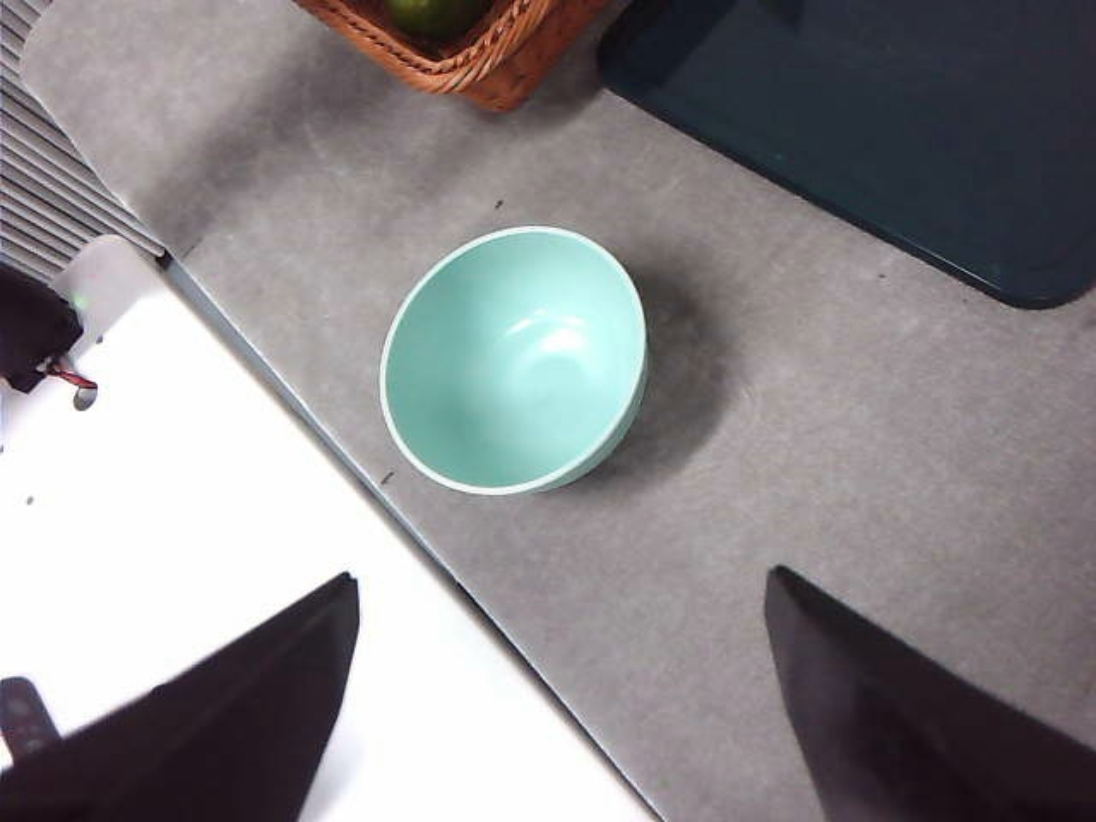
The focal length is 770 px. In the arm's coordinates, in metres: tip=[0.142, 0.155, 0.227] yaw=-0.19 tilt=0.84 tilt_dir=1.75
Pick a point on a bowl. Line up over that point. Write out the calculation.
Bowl: pixel (516, 360)
Where the gripper would land: (756, 678)
Gap right in the picture: about -0.101 m
Gap up in the picture: about 0.148 m
Picture right, in the arm's axes = (cos(yaw), sin(yaw)) = (cos(-0.19), sin(-0.19)) = (0.982, -0.189)
Picture up, in the arm's axes = (-sin(yaw), cos(yaw)) = (0.189, 0.982)
Move = gap right * picture right + gap up * picture up = -0.101 * (0.982, -0.189) + 0.148 * (0.189, 0.982) = (-0.071, 0.164) m
Target = tip + move = (0.142, 0.155) + (-0.071, 0.164) = (0.071, 0.319) m
Length of the move = sqrt((-0.071)^2 + 0.164^2) = 0.179 m
Lined up to begin with (within 0.02 m)? 0.179 >= 0.02, so no
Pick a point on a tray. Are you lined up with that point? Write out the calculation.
Tray: pixel (874, 120)
Where the gripper would land: (756, 678)
Gap right in the picture: about 0.075 m
Gap up in the picture: about 0.239 m
Picture right, in the arm's axes = (cos(yaw), sin(yaw)) = (cos(-0.19), sin(-0.19)) = (0.982, -0.189)
Picture up, in the arm's axes = (-sin(yaw), cos(yaw)) = (0.189, 0.982)
Move = gap right * picture right + gap up * picture up = 0.075 * (0.982, -0.189) + 0.239 * (0.189, 0.982) = (0.119, 0.221) m
Target = tip + move = (0.142, 0.155) + (0.119, 0.221) = (0.261, 0.376) m
Length of the move = sqrt(0.119^2 + 0.221^2) = 0.251 m
Lined up (within 0.02 m)? 0.251 >= 0.02, so no
